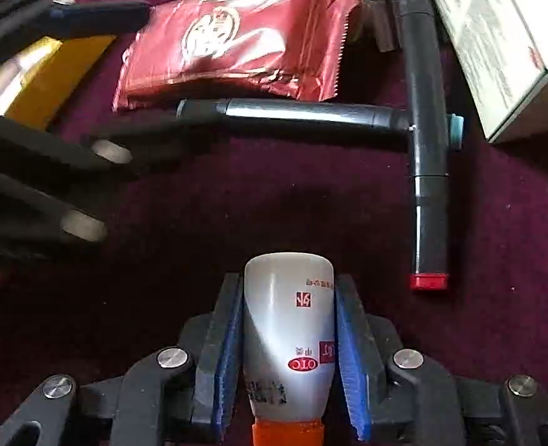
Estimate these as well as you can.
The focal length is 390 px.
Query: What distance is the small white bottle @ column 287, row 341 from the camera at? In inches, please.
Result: 4.0 in
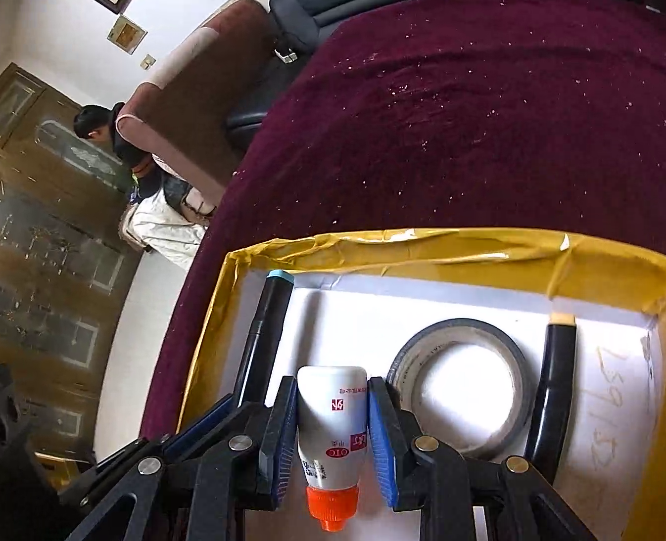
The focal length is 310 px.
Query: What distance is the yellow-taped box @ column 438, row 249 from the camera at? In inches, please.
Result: 4.3 in
